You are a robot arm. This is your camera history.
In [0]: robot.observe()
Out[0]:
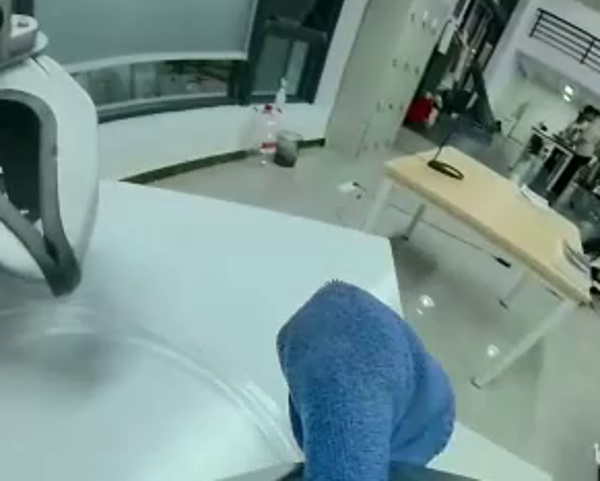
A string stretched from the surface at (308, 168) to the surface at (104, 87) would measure 1.7 meters.
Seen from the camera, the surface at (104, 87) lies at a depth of 1.9 meters.
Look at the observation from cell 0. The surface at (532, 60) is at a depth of 4.5 meters.
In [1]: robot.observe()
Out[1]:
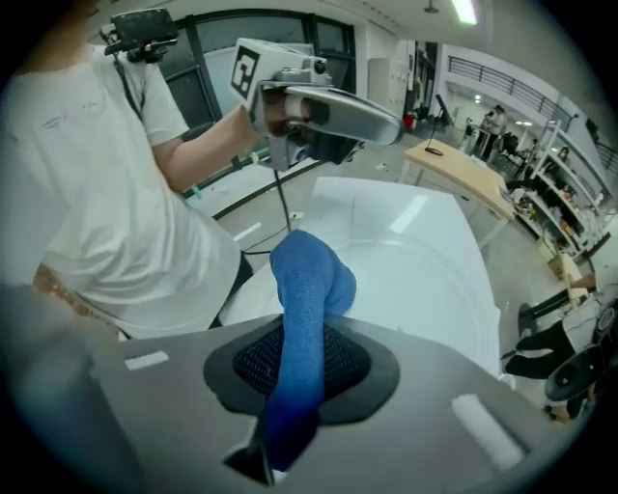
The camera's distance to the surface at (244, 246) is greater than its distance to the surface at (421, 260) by 1.4 meters.
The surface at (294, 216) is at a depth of 1.7 meters.
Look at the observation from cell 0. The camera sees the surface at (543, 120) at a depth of 4.7 meters.
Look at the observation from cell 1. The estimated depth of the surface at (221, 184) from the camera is 1.7 meters.
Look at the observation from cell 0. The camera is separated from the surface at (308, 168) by 2.8 meters.
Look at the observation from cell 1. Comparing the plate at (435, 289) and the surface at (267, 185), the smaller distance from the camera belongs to the plate at (435, 289).
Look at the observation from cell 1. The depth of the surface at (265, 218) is 1.7 meters.
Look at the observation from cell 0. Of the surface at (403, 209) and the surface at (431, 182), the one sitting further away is the surface at (403, 209).
